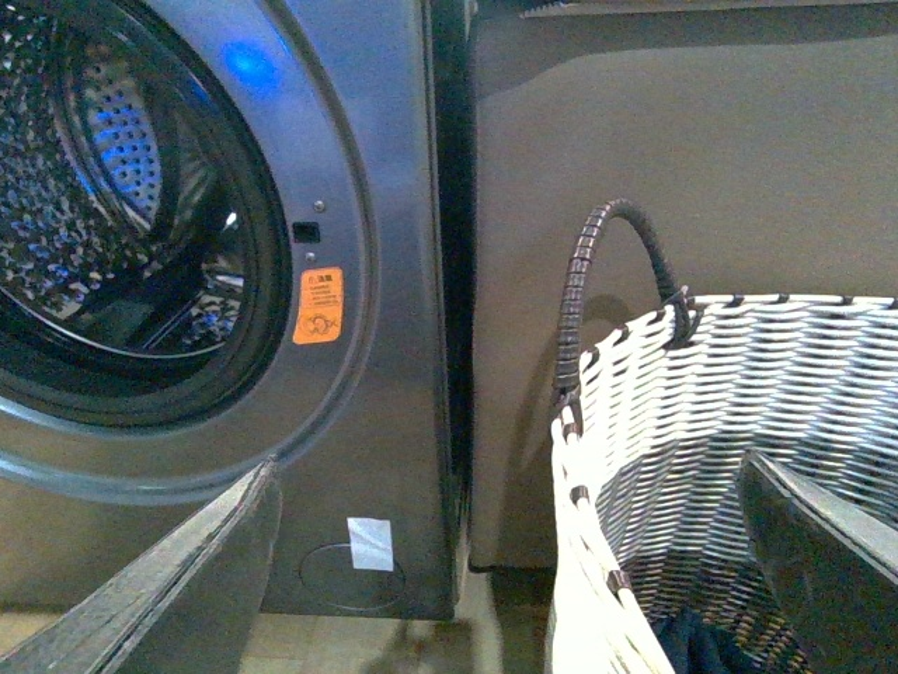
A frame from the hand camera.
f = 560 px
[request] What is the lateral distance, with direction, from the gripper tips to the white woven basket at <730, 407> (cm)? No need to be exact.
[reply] 20 centimeters to the right
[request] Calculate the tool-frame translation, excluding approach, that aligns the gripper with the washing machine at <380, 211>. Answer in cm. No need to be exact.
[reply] 5 centimeters to the left, 4 centimeters down
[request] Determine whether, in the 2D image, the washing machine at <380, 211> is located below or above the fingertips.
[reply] above
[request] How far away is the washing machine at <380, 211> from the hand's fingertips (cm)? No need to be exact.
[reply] about 30 centimeters
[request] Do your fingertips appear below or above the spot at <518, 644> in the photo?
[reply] above
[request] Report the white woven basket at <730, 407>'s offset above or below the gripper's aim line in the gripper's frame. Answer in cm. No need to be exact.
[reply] 18 centimeters down
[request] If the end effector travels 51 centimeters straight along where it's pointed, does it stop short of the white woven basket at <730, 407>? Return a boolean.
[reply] false
